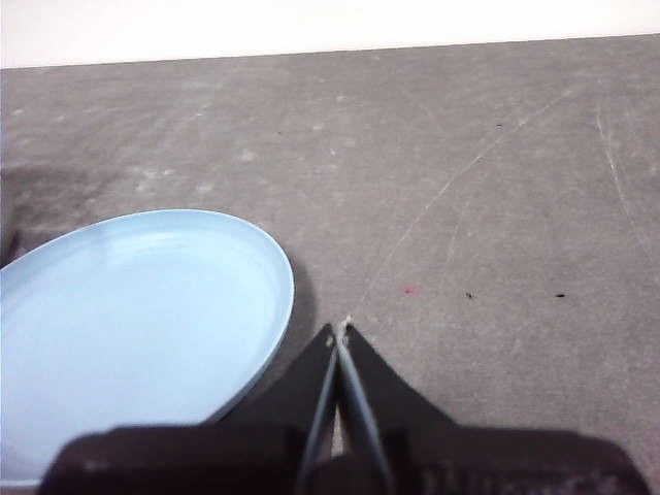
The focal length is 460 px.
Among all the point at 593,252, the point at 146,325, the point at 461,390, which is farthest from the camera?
the point at 593,252

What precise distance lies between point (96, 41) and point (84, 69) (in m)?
0.05

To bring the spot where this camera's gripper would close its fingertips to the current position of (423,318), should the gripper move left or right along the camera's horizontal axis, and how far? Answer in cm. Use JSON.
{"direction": "right", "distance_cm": 5.1}

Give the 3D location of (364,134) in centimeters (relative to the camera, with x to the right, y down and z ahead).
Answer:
(2.7, -11.4, 47.5)

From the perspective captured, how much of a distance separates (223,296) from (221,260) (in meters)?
0.04

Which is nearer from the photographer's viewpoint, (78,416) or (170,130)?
(78,416)

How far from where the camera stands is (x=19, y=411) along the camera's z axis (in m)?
0.24

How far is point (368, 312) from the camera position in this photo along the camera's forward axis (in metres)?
0.28

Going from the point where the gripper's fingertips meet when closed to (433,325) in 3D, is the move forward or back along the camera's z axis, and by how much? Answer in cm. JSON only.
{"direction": "forward", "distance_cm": 13.7}

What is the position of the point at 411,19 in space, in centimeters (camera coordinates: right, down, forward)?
(10.8, -33.2, 68.3)

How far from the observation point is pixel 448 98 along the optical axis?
532 millimetres

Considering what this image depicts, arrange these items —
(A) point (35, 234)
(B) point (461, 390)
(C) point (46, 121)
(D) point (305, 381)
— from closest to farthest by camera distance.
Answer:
(D) point (305, 381)
(B) point (461, 390)
(A) point (35, 234)
(C) point (46, 121)

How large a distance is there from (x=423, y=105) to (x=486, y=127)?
86 mm

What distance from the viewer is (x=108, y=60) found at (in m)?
0.77

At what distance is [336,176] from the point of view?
412 millimetres

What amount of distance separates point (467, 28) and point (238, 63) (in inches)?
13.47

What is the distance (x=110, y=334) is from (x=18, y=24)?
0.72 metres

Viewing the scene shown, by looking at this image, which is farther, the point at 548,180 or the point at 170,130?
the point at 170,130

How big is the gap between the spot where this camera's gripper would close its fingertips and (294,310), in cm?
15.7

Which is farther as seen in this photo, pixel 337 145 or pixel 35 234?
pixel 337 145

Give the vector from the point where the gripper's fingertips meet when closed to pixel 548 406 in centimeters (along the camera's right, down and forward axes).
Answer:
(10.1, 5.1, 9.1)

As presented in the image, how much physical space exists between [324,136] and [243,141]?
0.275 ft

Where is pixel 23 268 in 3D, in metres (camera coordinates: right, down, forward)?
(-0.206, 0.015, 0.305)

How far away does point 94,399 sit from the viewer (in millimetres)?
245

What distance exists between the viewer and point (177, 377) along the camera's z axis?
0.827 ft

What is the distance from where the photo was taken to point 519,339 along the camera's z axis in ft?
0.84

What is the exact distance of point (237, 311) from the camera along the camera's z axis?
28.7 centimetres
